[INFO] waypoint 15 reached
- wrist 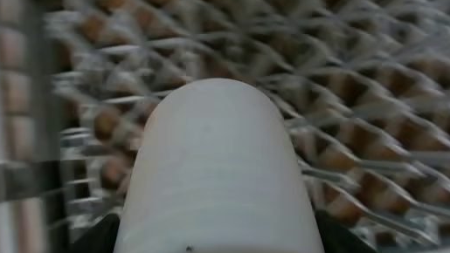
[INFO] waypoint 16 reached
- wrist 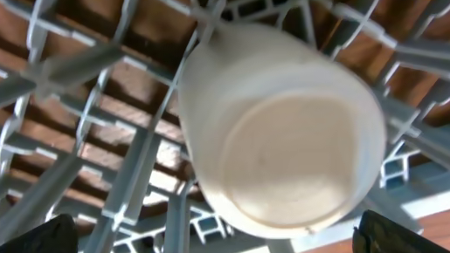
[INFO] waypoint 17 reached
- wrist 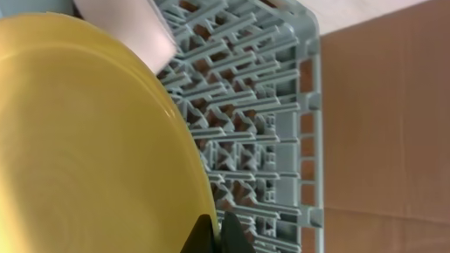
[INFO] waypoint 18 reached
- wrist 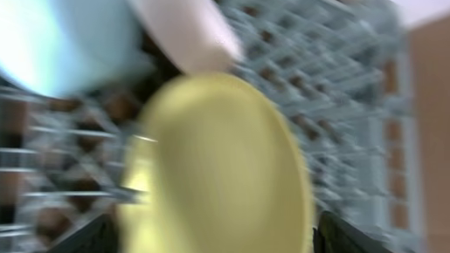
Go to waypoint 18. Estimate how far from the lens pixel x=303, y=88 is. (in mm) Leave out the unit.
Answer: 417
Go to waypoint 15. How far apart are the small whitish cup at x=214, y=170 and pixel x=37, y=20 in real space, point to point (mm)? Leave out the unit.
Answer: 297
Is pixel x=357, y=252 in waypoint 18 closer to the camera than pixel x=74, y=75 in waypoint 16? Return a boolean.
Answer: True
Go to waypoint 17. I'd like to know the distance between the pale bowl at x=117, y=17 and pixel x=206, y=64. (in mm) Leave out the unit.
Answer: 199
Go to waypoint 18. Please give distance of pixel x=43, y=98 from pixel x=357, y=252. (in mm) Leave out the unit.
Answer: 270
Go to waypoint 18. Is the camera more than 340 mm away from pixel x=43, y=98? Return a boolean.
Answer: False
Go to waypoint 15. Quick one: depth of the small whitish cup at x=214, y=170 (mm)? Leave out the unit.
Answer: 80
